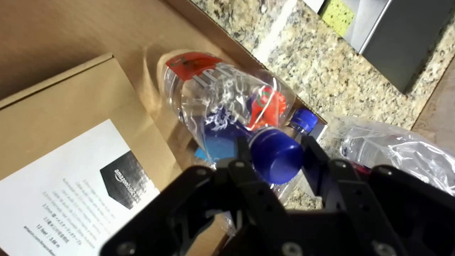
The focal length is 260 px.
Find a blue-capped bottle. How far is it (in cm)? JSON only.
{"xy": [277, 151], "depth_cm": 14.6}
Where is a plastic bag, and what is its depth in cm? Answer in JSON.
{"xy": [378, 143], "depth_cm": 29.4}
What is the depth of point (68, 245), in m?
0.244
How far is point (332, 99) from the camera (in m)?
0.395
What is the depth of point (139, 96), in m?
0.282
